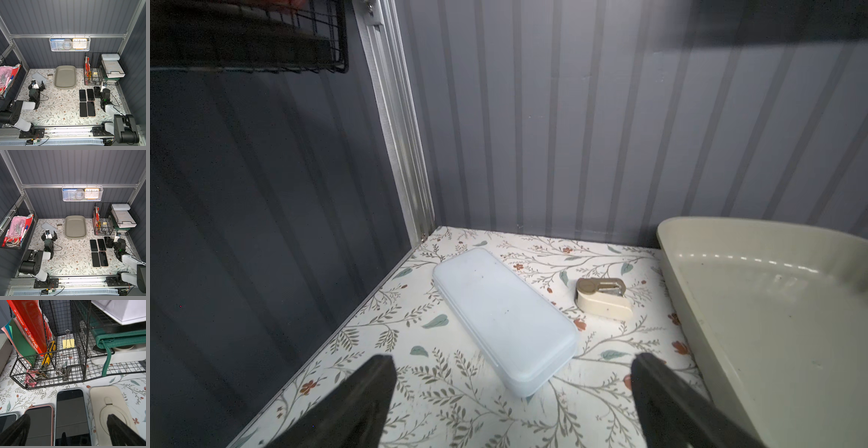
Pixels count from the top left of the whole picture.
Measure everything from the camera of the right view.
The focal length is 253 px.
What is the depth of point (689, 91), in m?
0.350
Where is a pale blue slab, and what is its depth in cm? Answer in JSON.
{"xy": [500, 314], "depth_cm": 28.2}
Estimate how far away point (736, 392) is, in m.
0.175
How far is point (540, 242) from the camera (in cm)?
45.3
